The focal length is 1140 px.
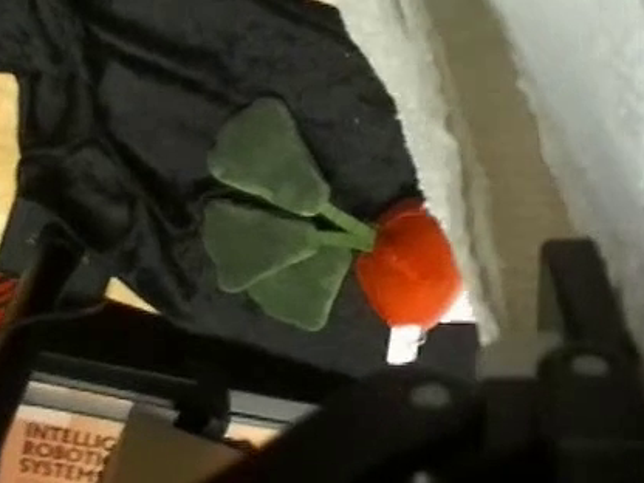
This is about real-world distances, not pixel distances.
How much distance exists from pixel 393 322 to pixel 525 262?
1.813ft

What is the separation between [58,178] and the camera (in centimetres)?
74.3

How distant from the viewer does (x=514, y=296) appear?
0.18 metres

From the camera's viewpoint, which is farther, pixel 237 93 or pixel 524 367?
pixel 237 93

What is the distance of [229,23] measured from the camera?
688mm

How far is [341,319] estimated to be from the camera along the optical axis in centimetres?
80.6

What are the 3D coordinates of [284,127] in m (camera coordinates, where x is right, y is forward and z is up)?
(-0.023, 0.722, 0.073)

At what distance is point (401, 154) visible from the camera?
0.73 metres

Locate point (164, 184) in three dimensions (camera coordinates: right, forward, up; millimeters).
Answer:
(-102, 751, 38)

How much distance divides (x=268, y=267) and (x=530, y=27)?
60.6cm

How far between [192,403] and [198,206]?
0.27 meters

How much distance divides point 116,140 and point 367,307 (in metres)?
0.21

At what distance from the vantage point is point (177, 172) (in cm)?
74.5

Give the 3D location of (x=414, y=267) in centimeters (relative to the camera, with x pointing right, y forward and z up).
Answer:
(5.8, 71.2, -1.6)

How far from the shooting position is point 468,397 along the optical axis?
0.406ft

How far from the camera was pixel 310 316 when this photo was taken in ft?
2.56

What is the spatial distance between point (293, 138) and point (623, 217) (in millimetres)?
571

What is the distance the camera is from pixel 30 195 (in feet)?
2.42

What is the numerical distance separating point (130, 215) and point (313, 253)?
122 millimetres
